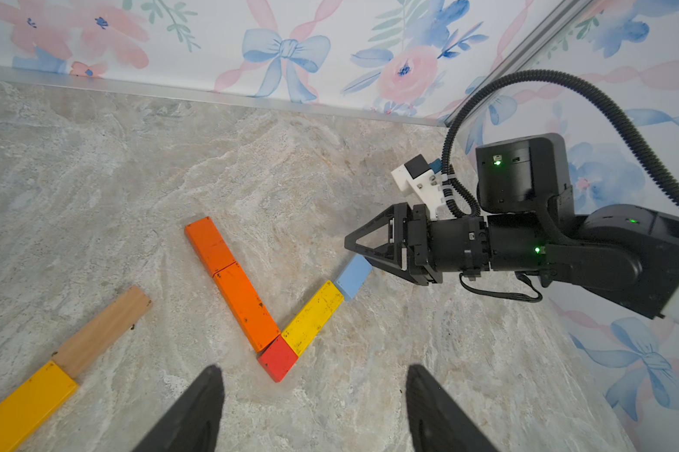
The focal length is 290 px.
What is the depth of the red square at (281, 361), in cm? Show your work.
Physical size: about 3.2 cm
Endpoints: (267, 348), (290, 370)
Size in pixels = sqrt((290 - 267)^2 + (370 - 348)^2) = 32 px
Distance = focal length * physical size / size in pixels = 290 * 3.2 / 32 = 29.0 cm
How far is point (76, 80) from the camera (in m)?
0.36
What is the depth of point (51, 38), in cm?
33.9
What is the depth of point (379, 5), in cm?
44.8
